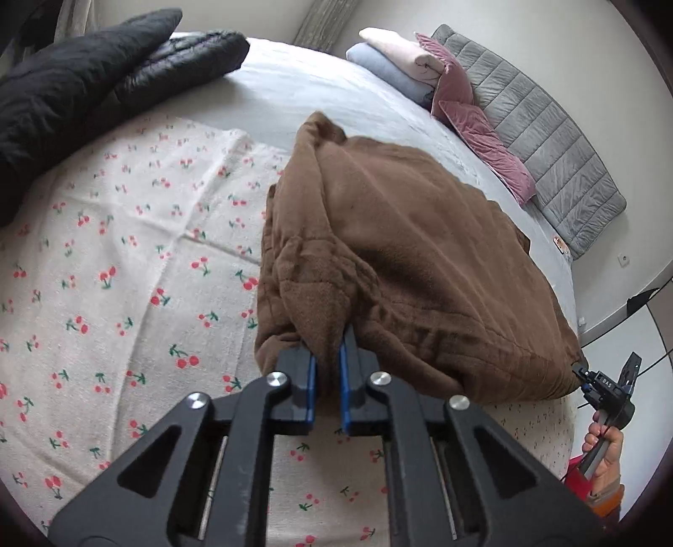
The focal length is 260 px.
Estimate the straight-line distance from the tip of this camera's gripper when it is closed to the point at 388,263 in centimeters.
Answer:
5.6

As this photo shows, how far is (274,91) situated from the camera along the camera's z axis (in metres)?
0.427

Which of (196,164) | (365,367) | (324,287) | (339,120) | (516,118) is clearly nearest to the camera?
(365,367)

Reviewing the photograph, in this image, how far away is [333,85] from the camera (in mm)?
636

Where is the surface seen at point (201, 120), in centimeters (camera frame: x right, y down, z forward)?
(-16.8, -19.8, 27.6)

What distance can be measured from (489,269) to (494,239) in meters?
0.068

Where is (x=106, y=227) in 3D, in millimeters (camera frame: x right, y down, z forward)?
(-172, -31, 145)

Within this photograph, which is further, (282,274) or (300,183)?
(300,183)

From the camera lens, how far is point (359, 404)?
0.071 meters

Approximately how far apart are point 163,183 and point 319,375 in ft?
0.710

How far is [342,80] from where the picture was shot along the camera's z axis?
723 mm

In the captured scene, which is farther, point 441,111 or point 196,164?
point 441,111

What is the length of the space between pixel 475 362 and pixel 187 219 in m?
0.239

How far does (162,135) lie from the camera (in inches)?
9.06

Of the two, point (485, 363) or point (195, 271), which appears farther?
point (195, 271)

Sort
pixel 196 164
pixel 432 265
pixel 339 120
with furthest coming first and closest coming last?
pixel 339 120
pixel 196 164
pixel 432 265

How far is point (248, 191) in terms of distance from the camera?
0.238m

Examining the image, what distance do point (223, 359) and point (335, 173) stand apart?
0.504 feet

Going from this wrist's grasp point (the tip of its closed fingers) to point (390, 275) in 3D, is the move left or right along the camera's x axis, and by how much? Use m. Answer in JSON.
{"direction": "right", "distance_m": 0.038}

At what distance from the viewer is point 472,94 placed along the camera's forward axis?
1106 millimetres

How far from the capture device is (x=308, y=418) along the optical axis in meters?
0.066

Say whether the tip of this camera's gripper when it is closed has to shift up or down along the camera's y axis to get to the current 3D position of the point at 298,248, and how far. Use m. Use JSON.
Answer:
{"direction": "up", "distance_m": 0.044}

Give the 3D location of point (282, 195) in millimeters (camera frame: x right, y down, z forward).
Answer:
(-28, -46, 158)

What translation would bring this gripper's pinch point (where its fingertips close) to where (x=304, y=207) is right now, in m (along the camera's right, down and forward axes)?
(-0.012, -0.069, 0.014)

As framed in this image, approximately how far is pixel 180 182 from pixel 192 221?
0.052 metres

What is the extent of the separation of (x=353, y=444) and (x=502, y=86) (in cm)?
188.0

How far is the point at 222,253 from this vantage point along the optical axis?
0.187 meters
